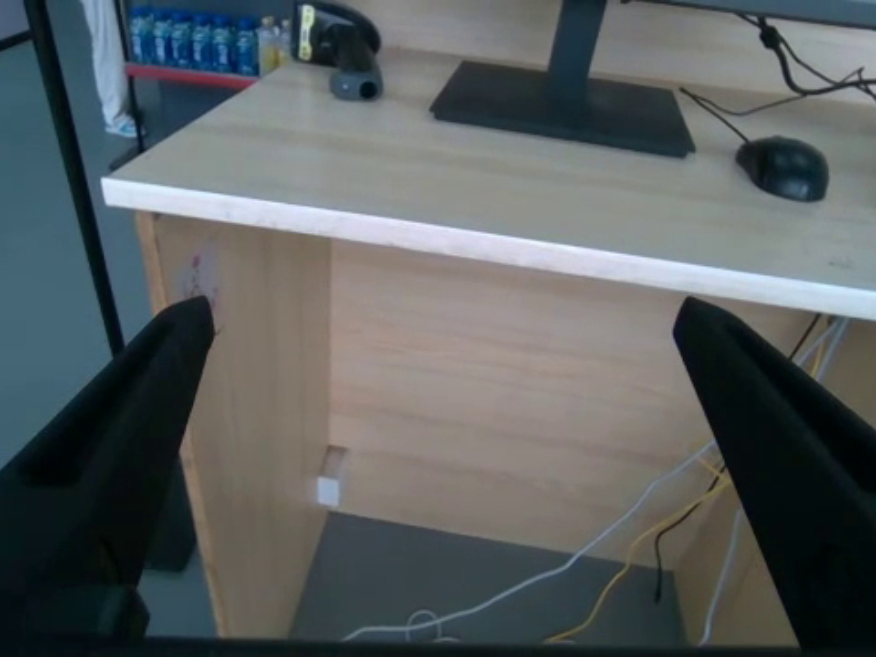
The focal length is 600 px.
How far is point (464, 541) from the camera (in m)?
1.273
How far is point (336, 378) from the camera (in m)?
1.090
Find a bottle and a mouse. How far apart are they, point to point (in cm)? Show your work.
Bottle: at (245, 37), depth ≈ 167.6 cm
Mouse: at (783, 163), depth ≈ 46.3 cm
Difference across the image ≈ 103.9 cm
Depth difference = 167.6 - 46.3 = 121.3 cm
Total distance = √(difference across the image² + depth difference²) = √(103.9² + 121.3²) = 159.7 cm
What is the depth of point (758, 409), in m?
0.101
